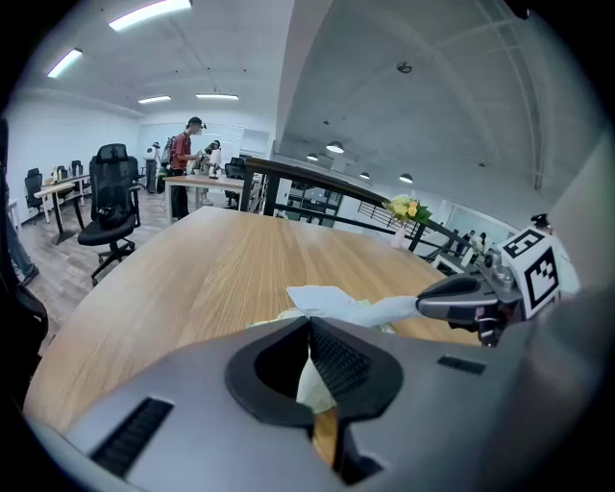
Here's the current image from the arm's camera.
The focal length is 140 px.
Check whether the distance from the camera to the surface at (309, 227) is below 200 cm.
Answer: yes
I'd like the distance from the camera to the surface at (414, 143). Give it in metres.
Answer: The surface at (414, 143) appears at a camera distance of 3.154 m.
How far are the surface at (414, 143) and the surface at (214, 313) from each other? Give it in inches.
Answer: The surface at (414, 143) and the surface at (214, 313) are 212.7 in apart.
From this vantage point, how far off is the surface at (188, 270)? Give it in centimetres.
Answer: Along the camera's viewing axis, the surface at (188, 270) is 23.0 cm out.
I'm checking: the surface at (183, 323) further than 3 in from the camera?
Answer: yes
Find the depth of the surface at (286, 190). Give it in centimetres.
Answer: The surface at (286, 190) is at a depth of 641.4 cm.
